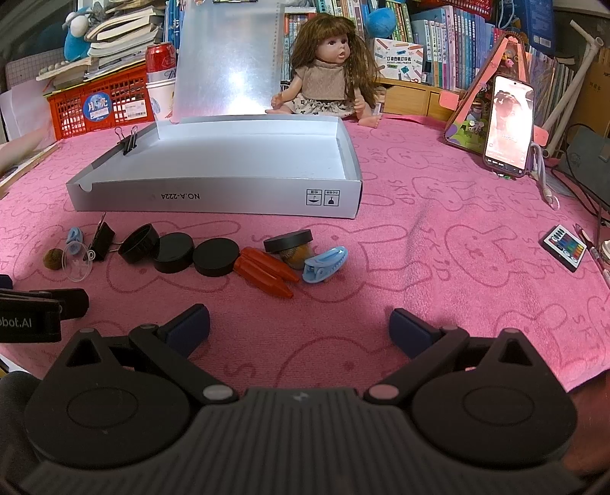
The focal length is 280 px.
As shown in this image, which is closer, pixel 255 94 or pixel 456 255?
pixel 456 255

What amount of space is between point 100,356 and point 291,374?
3.79 inches

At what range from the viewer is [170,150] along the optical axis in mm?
364

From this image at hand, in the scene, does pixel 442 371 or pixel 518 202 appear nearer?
pixel 442 371

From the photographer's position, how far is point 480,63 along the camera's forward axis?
51.8 centimetres

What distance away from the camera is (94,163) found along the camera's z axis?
0.887ft

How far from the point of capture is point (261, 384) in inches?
5.06

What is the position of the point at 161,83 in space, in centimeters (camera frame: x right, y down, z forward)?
(-29.2, -33.2, 47.3)

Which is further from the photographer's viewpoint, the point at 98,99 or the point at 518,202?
the point at 98,99

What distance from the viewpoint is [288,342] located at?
0.488 feet

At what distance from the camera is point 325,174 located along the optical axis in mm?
303

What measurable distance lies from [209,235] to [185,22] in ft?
1.86

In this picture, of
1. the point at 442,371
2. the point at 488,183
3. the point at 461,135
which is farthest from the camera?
the point at 461,135

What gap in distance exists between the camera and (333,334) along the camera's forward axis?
0.15m

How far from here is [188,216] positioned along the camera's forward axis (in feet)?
0.78

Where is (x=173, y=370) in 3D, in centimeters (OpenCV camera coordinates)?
(-3.3, 3.3, 6.3)

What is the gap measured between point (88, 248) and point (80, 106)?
65.3 cm

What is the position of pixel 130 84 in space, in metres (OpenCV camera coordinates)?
(-0.410, -0.380, 0.513)

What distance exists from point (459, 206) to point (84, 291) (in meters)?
0.36

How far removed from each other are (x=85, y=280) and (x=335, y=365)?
0.623 ft

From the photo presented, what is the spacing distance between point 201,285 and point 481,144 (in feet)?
1.66

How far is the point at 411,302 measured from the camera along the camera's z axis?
17.1 cm

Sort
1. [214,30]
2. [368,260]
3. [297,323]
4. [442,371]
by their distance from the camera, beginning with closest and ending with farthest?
[442,371], [297,323], [368,260], [214,30]
